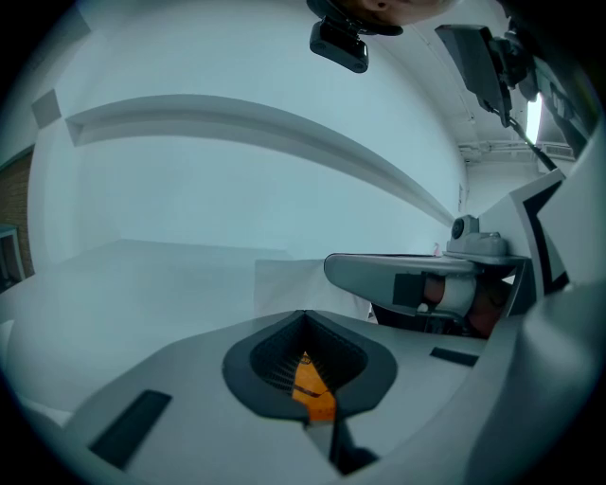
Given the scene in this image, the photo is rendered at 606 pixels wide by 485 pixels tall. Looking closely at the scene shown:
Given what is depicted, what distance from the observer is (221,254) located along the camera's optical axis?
24.27 inches

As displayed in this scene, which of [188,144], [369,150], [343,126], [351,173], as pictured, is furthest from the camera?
[351,173]

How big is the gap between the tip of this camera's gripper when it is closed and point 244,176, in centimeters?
76.5

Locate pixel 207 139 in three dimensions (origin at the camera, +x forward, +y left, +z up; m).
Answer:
(0.561, 0.489, 0.522)

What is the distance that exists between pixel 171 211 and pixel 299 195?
706 millimetres

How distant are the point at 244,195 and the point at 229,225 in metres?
0.180

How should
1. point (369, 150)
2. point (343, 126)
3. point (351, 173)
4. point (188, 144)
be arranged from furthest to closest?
point (351, 173) → point (369, 150) → point (343, 126) → point (188, 144)

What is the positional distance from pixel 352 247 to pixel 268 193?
29.45 inches

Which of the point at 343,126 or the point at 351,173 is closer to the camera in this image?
the point at 343,126

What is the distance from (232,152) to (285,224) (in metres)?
0.493

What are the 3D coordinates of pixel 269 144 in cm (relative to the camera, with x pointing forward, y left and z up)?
(69.6, 18.8, 53.9)

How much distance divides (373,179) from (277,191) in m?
0.812

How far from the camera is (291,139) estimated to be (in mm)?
737

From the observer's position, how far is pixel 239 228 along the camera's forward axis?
73.0 centimetres

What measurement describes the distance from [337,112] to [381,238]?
1.069 meters

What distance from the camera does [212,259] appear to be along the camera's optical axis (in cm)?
54.8

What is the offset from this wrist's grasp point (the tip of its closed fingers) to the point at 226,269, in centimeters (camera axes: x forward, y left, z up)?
(38.0, 29.2, -5.2)

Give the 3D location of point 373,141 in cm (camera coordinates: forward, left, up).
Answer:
(80.0, -48.0, 68.0)

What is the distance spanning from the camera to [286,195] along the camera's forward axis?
2.623 feet

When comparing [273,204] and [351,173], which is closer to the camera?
[273,204]

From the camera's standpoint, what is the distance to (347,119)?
2.267 feet

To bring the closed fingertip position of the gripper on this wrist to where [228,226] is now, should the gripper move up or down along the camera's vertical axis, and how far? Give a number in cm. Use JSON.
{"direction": "up", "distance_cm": 12.9}

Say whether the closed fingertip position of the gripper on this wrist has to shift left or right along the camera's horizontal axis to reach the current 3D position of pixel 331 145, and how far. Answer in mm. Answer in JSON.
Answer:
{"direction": "right", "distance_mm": 181}

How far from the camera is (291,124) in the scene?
65.5 centimetres

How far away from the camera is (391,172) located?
1045 mm

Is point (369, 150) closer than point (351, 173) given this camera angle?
Yes

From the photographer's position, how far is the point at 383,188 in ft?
3.689
